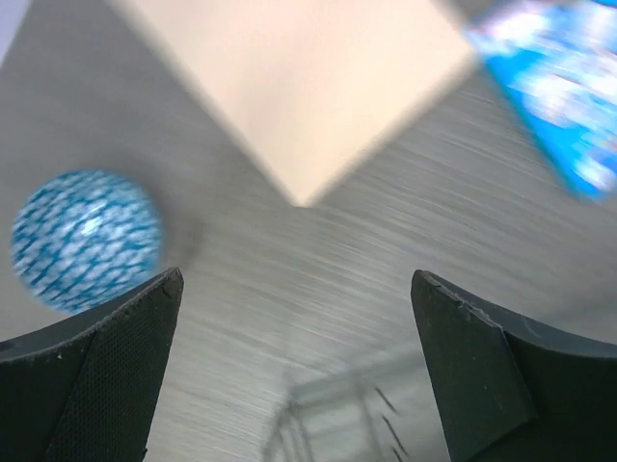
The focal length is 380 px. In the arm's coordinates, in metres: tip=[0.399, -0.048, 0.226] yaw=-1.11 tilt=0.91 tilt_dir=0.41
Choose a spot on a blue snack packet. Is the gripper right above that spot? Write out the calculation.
Blue snack packet: pixel (559, 106)
Going straight down, the gripper lands at: (290, 259)
Error right in the image ≈ 0.259 m
Error up in the image ≈ 0.146 m
Image right, in the arm's axes = (cos(yaw), sin(yaw)) = (cos(-1.11), sin(-1.11)) = (0.445, -0.896)
Image up, in the arm's axes = (-sin(yaw), cos(yaw)) = (0.896, 0.445)
Move = error right · image right + error up · image up = 0.259 · (0.445, -0.896) + 0.146 · (0.896, 0.445) = (0.246, -0.167) m
Target = tip + move = (0.399, -0.048) + (0.246, -0.167) = (0.645, -0.215) m
Distance to move = √(0.246² + (-0.167)²) = 0.297 m
Lined up (within 0.02 m)? 0.297 ≥ 0.02, so no
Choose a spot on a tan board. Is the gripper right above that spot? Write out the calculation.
Tan board: pixel (299, 87)
Going straight down, the gripper lands at: (290, 259)
Error right in the image ≈ 0.009 m
Error up in the image ≈ 0.166 m
Image right, in the arm's axes = (cos(yaw), sin(yaw)) = (cos(-1.11), sin(-1.11)) = (0.445, -0.896)
Image up, in the arm's axes = (-sin(yaw), cos(yaw)) = (0.896, 0.445)
Move = error right · image right + error up · image up = 0.009 · (0.445, -0.896) + 0.166 · (0.896, 0.445) = (0.153, 0.066) m
Target = tip + move = (0.399, -0.048) + (0.153, 0.066) = (0.552, 0.018) m
Distance to move = √(0.153² + 0.066²) = 0.167 m
Lined up (within 0.02 m)? 0.167 ≥ 0.02, so no
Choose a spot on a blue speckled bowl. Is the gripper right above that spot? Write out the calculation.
Blue speckled bowl: pixel (87, 239)
Going straight down, the gripper lands at: (290, 259)
Error right in the image ≈ -0.163 m
Error up in the image ≈ 0.018 m
Image right, in the arm's axes = (cos(yaw), sin(yaw)) = (cos(-1.11), sin(-1.11)) = (0.445, -0.896)
Image up, in the arm's axes = (-sin(yaw), cos(yaw)) = (0.896, 0.445)
Move = error right · image right + error up · image up = -0.163 · (0.445, -0.896) + 0.018 · (0.896, 0.445) = (-0.056, 0.154) m
Target = tip + move = (0.399, -0.048) + (-0.056, 0.154) = (0.343, 0.106) m
Distance to move = √((-0.056)² + 0.154²) = 0.164 m
Lined up (within 0.02 m)? 0.164 ≥ 0.02, so no
